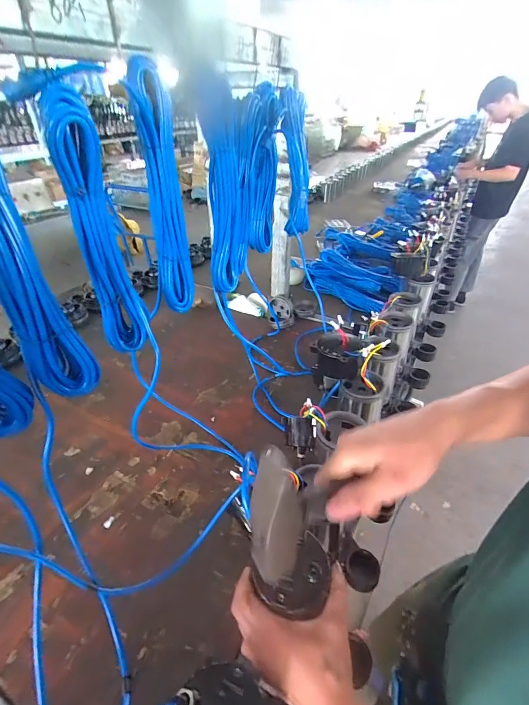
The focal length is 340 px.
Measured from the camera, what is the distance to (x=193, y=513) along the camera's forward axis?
0.681 metres

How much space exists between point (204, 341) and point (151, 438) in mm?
480

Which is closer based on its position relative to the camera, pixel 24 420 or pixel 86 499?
pixel 24 420

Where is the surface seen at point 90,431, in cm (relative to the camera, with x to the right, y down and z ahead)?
(-43.1, 19.6, 85.4)

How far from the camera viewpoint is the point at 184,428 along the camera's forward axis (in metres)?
0.859

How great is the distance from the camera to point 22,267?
374 millimetres

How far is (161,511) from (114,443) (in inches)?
9.47

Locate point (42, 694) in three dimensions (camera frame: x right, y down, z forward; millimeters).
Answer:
(-301, 462, 465)

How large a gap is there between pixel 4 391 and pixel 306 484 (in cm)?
42.6

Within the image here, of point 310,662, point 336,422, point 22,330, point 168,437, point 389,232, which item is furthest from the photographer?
point 389,232

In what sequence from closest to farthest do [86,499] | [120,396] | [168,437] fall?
[86,499] → [168,437] → [120,396]

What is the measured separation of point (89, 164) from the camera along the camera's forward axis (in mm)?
400

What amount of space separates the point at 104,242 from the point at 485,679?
0.589m

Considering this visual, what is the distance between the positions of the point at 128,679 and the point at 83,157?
683 millimetres

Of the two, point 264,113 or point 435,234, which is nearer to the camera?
point 264,113

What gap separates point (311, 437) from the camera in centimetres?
70.6

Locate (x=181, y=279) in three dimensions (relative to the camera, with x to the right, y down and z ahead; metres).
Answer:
(-0.147, -0.128, 0.605)

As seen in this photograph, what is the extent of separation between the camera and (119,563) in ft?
2.021

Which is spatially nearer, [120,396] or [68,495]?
[68,495]

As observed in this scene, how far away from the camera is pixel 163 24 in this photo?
2.729 feet

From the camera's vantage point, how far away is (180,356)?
1217 mm

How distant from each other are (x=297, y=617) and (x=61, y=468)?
644 mm

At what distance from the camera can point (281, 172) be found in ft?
3.336
